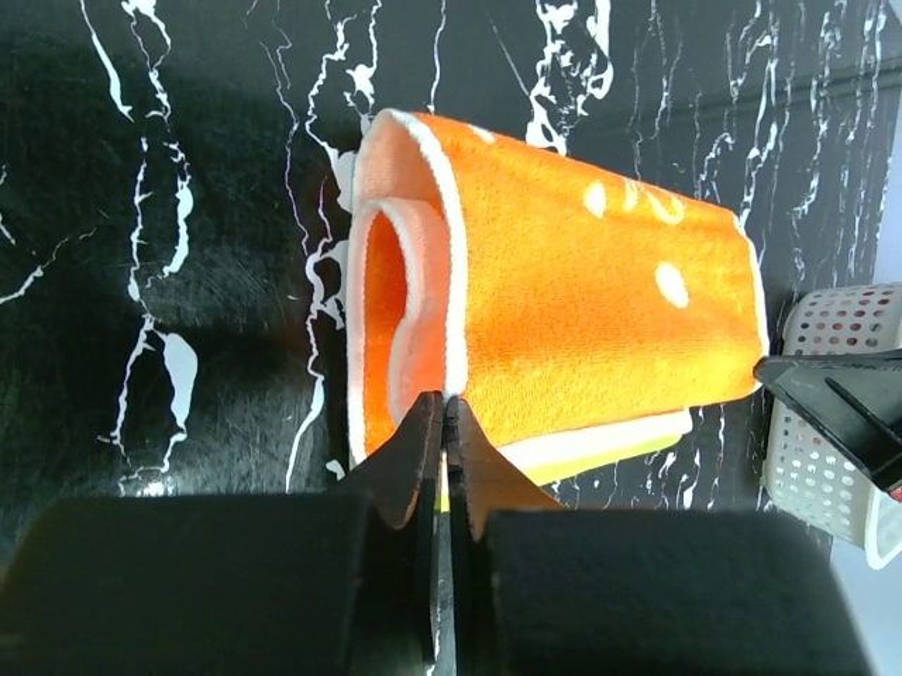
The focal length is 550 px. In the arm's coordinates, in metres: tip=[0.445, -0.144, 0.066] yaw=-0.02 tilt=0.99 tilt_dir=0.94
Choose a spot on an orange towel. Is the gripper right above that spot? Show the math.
Orange towel: pixel (546, 288)
Going straight down, the gripper lands at: (360, 389)
Gap right in the image: about 0.052 m
Gap up in the image: about 0.034 m
Image right, in the arm's axes = (cos(yaw), sin(yaw)) = (cos(-0.02), sin(-0.02)) = (1.000, -0.020)
Image up, in the arm's axes = (-sin(yaw), cos(yaw)) = (0.020, 1.000)
Move = gap right * image right + gap up * image up = 0.052 * (1.000, -0.020) + 0.034 * (0.020, 1.000) = (0.053, 0.033) m
Target = tip + move = (0.445, -0.144) + (0.053, 0.033) = (0.498, -0.111) m
Length of the move = sqrt(0.053^2 + 0.033^2) = 0.062 m
Lined up (within 0.02 m)? 0.062 >= 0.02, so no
